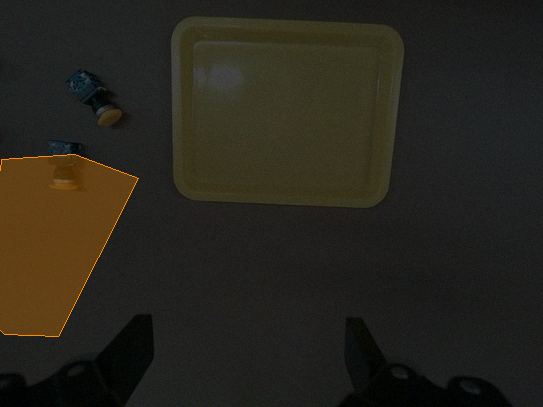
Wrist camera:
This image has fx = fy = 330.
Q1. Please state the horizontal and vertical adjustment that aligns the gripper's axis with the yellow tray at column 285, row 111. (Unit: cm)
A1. right 3 / up 16

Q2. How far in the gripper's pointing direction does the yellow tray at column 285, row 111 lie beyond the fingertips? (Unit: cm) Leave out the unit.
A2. 37

